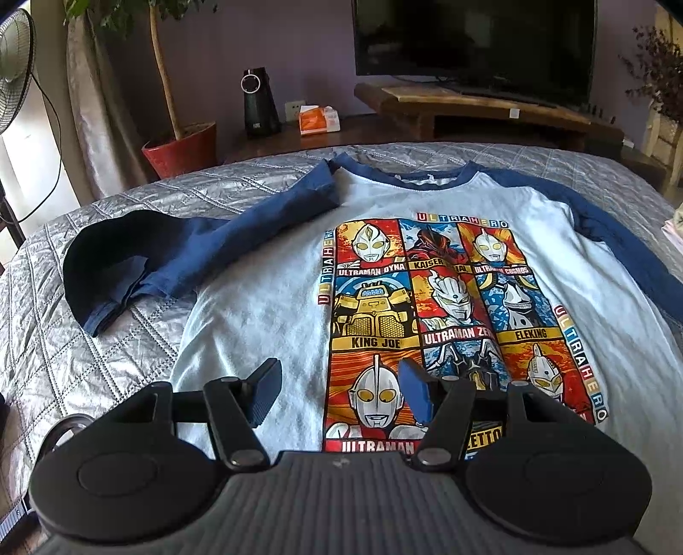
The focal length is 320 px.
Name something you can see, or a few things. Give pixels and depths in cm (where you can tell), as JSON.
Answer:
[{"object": "grey quilted bed", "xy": [56, 367]}, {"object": "raglan T-shirt", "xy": [265, 299], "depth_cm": 22.3}]

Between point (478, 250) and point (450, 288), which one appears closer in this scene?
point (450, 288)

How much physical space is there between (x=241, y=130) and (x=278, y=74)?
0.266 metres

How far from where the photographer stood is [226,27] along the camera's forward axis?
82.7 centimetres

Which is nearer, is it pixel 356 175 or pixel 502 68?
pixel 356 175

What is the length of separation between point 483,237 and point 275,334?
195 millimetres

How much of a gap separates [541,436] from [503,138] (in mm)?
1052

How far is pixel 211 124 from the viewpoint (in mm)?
840

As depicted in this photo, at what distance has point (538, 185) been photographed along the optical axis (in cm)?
31.4

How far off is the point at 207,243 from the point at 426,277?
0.176 m

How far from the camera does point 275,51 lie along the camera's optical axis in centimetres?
93.5

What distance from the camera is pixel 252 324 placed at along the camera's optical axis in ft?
0.680

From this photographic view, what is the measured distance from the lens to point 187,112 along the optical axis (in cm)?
100.7

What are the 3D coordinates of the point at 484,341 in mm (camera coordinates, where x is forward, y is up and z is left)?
(176, -31, -87)

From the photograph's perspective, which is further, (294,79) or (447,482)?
(294,79)

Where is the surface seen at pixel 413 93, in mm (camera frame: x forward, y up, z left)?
(805, 584, -221)

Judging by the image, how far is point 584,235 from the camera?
253 millimetres

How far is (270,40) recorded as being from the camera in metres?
0.902
